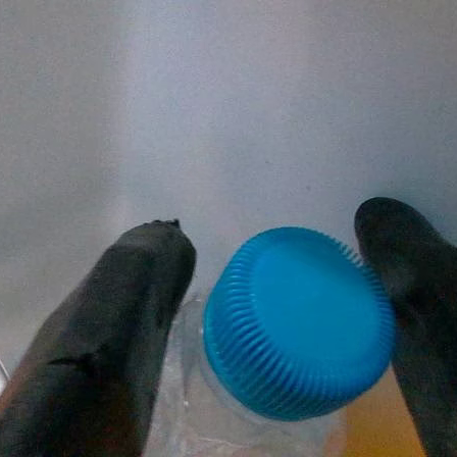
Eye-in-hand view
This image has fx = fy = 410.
How broad is the blue cap?
Something like 3.6 cm.
